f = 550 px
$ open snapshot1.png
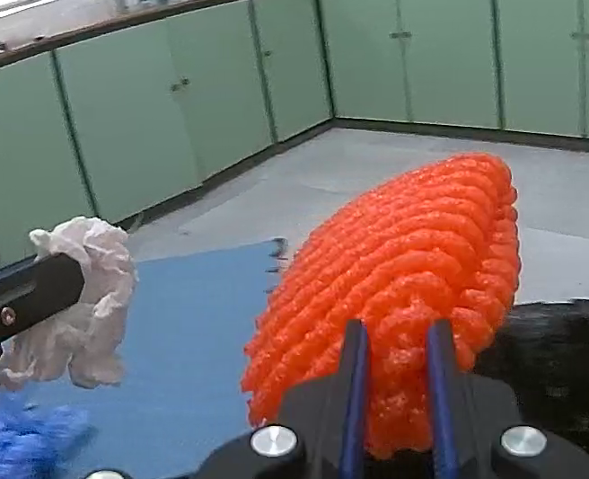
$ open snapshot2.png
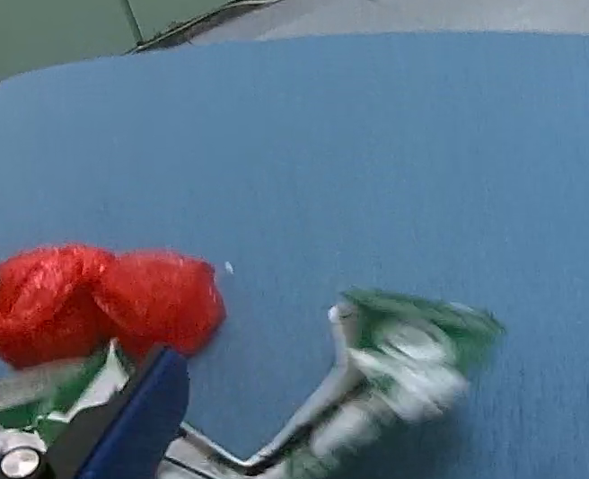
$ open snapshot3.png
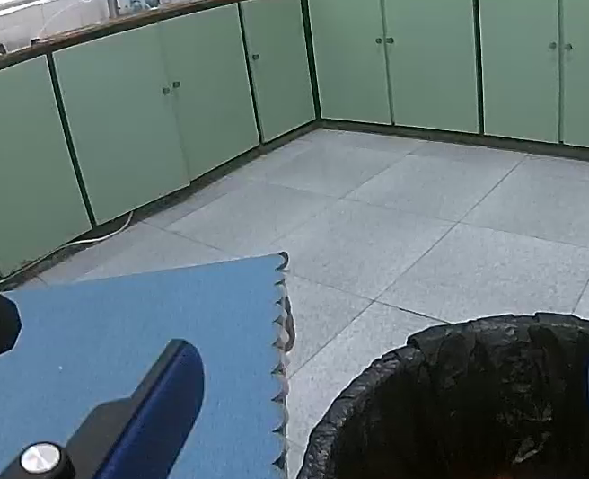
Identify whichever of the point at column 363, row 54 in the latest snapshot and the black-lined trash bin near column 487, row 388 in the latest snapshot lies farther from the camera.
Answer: The point at column 363, row 54 in the latest snapshot
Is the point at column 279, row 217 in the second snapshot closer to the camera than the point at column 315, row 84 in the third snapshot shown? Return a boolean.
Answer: True
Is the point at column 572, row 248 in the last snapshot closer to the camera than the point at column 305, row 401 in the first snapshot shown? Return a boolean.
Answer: False
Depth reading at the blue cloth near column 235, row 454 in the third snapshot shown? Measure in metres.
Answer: 0.42 m
